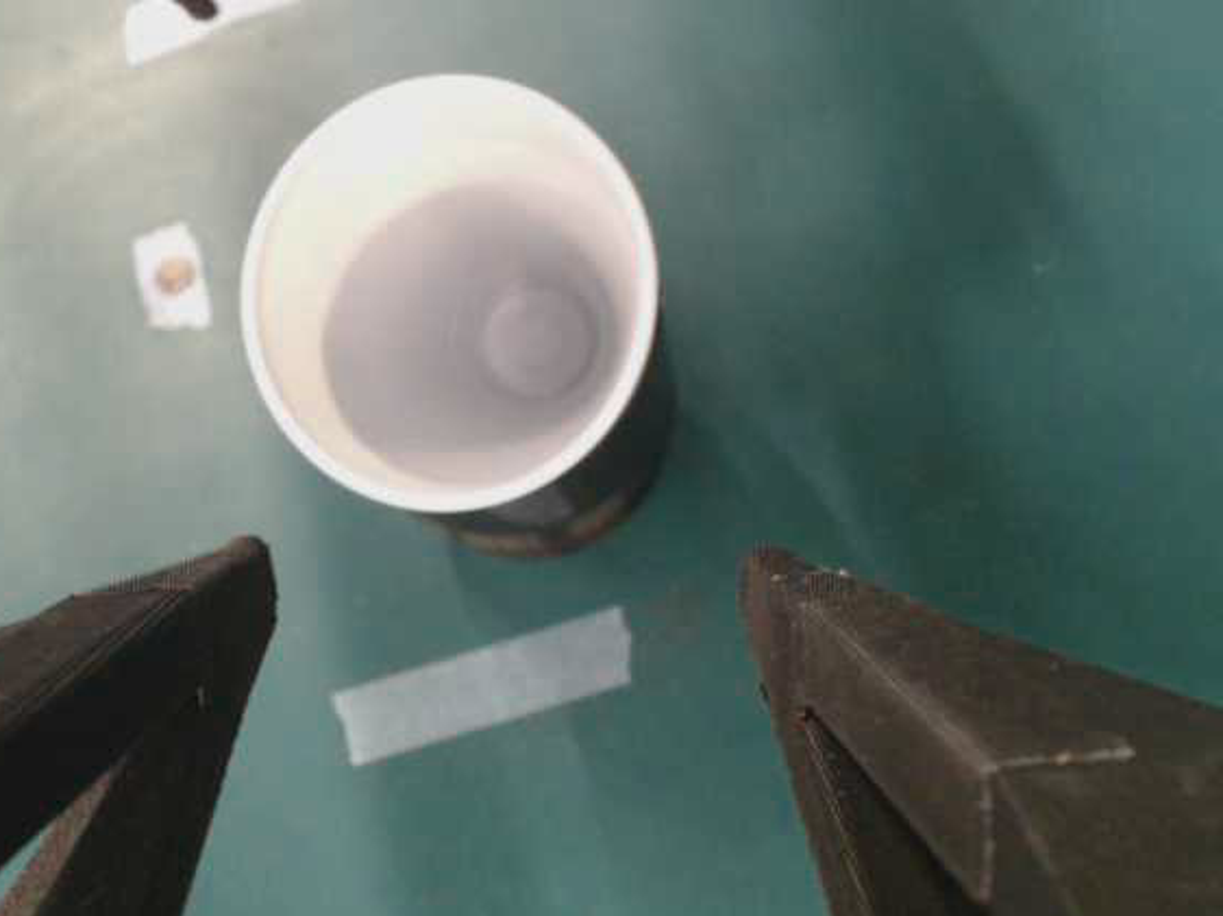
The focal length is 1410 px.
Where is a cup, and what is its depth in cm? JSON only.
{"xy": [451, 296], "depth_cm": 32.4}
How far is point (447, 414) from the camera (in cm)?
31.5
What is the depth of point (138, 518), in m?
0.358
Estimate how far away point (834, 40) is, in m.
0.357
